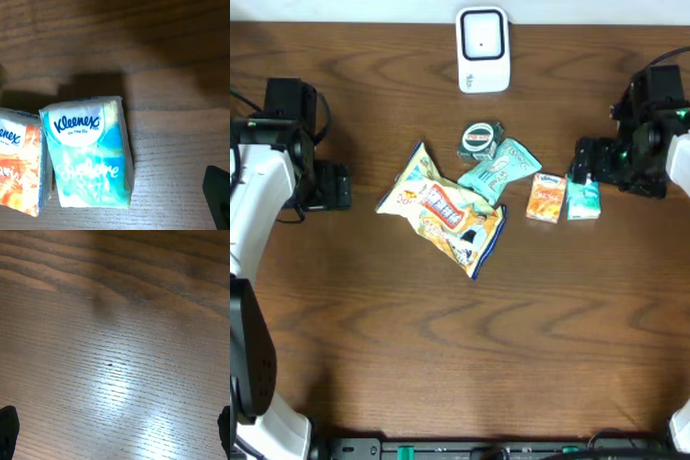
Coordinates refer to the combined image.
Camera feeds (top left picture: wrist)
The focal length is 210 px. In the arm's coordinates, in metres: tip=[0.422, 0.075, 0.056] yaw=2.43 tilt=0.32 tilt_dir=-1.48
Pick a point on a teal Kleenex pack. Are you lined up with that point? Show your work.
Teal Kleenex pack: pixel (90, 153)
Spot straight below the gripper: (104, 159)
Error right in the picture ≈ -0.009 m
Error up in the picture ≈ 0.003 m
Picture right, in the arm's axes = (cos(yaw), sin(yaw)) = (cos(2.43), sin(2.43)) = (-0.757, 0.653)
Picture up, in the arm's axes = (-sin(yaw), cos(yaw)) = (-0.653, -0.757)
Move = error right × picture right + error up × picture up = -0.009 × (-0.757, 0.653) + 0.003 × (-0.653, -0.757) = (0.005, -0.008) m
Goal = tip + move = (0.422, 0.075) + (0.005, -0.008) = (0.427, 0.067) m
Length of the move = √(0.005² + (-0.008)²) = 0.009 m
Lined up (within 0.02 m)? 0.009 < 0.02, so yes
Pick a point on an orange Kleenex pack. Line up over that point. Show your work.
Orange Kleenex pack: pixel (10, 159)
Spot straight below the gripper: (104, 159)
Error right in the picture ≈ -0.066 m
Error up in the picture ≈ -0.007 m
Picture right, in the arm's axes = (cos(yaw), sin(yaw)) = (cos(2.43), sin(2.43)) = (-0.757, 0.653)
Picture up, in the arm's axes = (-sin(yaw), cos(yaw)) = (-0.653, -0.757)
Move = error right × picture right + error up × picture up = -0.066 × (-0.757, 0.653) + (-0.007) × (-0.653, -0.757) = (0.055, -0.038) m
Goal = tip + move = (0.422, 0.075) + (0.055, -0.038) = (0.477, 0.037) m
Length of the move = √(0.055² + (-0.038)²) = 0.067 m
Lined up already (within 0.02 m)? 0.067 ≥ 0.02, so no
